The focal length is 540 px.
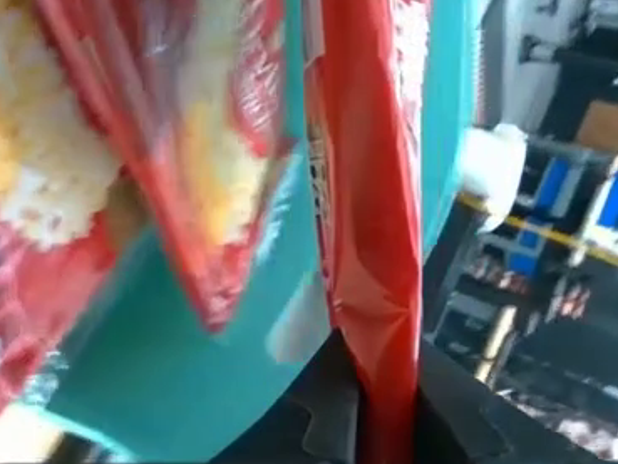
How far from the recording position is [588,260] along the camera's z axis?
96.78 inches

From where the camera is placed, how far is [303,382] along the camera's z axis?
78 mm

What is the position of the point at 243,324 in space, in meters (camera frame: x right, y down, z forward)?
(-0.027, 0.038, 0.223)

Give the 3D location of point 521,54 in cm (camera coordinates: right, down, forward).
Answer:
(156.6, -130.3, 397.0)

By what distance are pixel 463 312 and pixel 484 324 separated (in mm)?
116

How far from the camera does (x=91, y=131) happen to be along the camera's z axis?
0.134 m

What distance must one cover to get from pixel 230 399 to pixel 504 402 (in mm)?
153

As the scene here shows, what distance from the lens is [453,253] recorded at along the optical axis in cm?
212.2

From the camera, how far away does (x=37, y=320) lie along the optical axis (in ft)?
0.420

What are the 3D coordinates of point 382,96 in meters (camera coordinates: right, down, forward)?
(0.009, -0.017, 0.067)

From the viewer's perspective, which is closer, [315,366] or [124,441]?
[315,366]

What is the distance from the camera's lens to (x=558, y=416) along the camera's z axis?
242.0 centimetres

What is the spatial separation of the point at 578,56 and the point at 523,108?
0.564 metres

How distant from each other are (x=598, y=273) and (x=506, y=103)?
2057 mm

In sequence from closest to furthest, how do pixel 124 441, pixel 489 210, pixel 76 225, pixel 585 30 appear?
pixel 76 225, pixel 124 441, pixel 489 210, pixel 585 30

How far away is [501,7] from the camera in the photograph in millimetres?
3233

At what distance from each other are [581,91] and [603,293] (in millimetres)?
2913

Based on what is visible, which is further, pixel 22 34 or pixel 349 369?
pixel 22 34

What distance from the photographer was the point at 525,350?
8.360 ft

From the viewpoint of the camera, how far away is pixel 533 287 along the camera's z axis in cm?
252.4

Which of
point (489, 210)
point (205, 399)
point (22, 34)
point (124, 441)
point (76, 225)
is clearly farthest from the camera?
point (489, 210)

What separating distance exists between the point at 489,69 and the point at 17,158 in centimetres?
369.3
